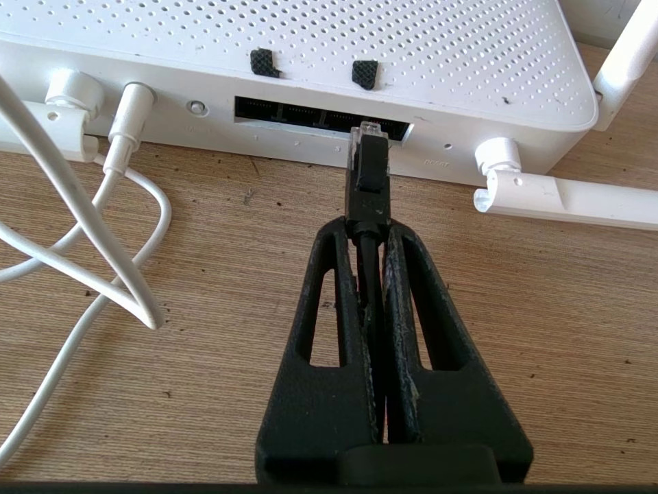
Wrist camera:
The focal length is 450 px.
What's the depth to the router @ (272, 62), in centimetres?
13 cm
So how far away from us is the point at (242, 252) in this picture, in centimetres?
13 cm
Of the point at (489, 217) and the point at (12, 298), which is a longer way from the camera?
The point at (489, 217)
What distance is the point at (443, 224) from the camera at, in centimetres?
15 cm
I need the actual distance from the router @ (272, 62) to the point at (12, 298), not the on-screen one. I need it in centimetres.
9 cm
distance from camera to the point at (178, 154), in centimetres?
15 cm
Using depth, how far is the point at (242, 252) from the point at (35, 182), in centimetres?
6 cm
